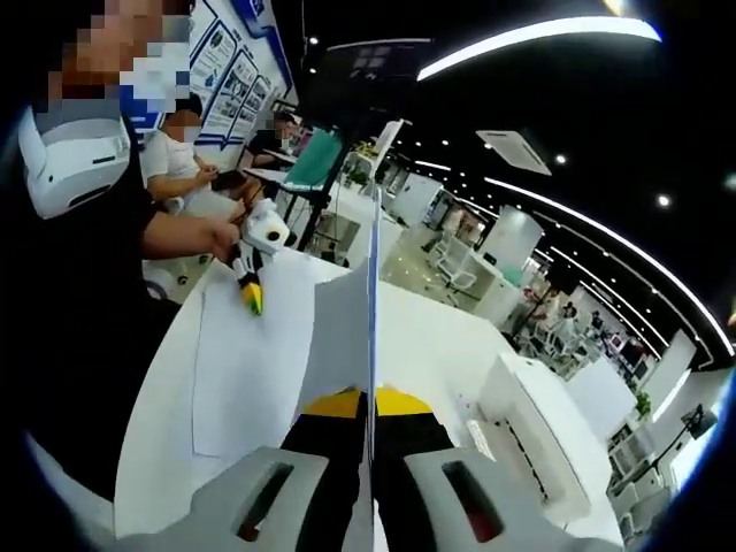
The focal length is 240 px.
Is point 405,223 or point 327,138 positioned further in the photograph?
point 405,223

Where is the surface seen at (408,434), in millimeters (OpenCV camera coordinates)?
(15, 54, 71)

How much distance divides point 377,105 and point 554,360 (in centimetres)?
442.1

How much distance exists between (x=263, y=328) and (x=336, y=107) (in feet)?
2.792

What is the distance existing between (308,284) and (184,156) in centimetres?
122.2

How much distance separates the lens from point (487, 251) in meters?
5.644

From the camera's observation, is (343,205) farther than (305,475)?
Yes

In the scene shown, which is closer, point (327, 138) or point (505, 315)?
point (327, 138)

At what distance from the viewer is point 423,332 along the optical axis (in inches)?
26.82

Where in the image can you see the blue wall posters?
(244, 71)

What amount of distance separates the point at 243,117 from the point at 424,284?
13.199 feet

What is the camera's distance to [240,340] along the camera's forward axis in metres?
0.350

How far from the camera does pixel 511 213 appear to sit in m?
5.248

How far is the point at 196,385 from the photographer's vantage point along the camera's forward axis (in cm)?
23.9

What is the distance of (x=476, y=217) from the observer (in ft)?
18.516

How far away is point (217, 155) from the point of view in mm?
2619

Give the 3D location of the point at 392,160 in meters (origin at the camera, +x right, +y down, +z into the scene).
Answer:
(0.625, -2.887, 5.336)

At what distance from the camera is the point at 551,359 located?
307.7 centimetres
